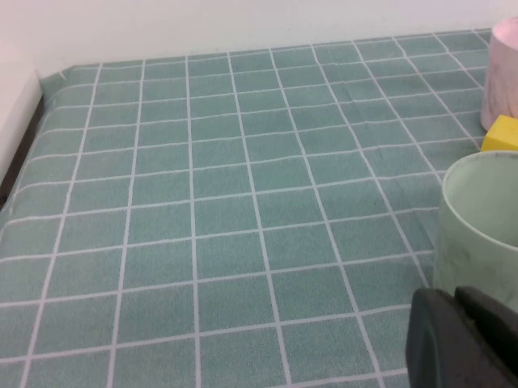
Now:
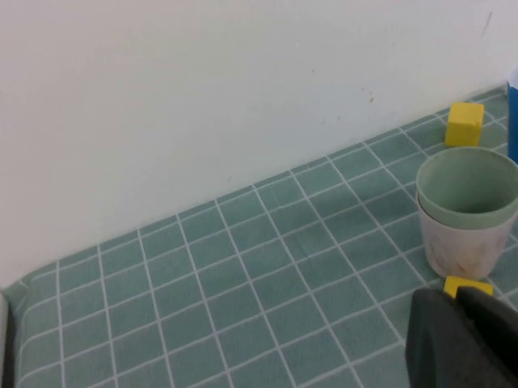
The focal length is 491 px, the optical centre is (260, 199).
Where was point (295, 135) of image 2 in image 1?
out of view
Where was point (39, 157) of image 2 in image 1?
out of view
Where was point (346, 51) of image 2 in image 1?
out of view
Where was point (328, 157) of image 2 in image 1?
[393, 37]
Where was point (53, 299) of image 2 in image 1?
[90, 85]
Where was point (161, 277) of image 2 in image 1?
[200, 90]
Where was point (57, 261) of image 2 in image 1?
[100, 63]
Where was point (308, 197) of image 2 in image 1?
[365, 62]
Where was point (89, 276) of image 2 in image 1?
[129, 78]
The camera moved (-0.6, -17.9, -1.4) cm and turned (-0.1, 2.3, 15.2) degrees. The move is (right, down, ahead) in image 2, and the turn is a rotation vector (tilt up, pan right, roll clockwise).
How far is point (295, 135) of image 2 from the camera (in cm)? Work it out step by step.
In image 1: out of view, so can't triangulate
Depth by eye ≈ 59.7 cm
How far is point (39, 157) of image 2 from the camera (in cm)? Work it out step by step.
In image 1: out of view, so can't triangulate
Depth by eye ≈ 50.5 cm
